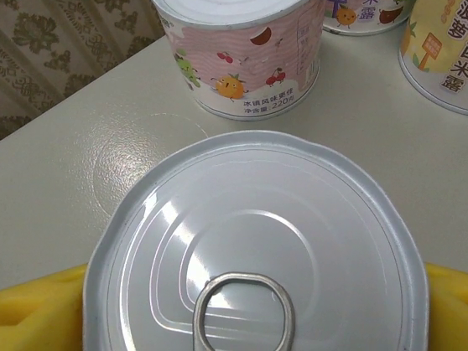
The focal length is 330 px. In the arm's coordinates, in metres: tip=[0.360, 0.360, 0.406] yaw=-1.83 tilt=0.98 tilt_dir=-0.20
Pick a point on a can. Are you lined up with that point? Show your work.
Can: pixel (241, 22)
Going straight down, the gripper lands at: (249, 274)
Offset right in the picture: about 0.001 m
Offset up in the picture: about 0.079 m
Picture right, in the arm's axes = (cos(yaw), sin(yaw)) = (cos(-1.83), sin(-1.83)) = (-0.256, -0.967)
Picture up, in the arm's axes = (-sin(yaw), cos(yaw)) = (0.967, -0.256)
Move = offset right * picture right + offset up * picture up = 0.001 * (-0.256, -0.967) + 0.079 * (0.967, -0.256) = (0.076, -0.021) m
Goal = tip + move = (0.360, 0.360) + (0.076, -0.021) = (0.436, 0.339) m
Distance to move = sqrt(0.076^2 + (-0.021)^2) = 0.079 m
Lined up (within 0.02 m)? 0.079 >= 0.02, so no
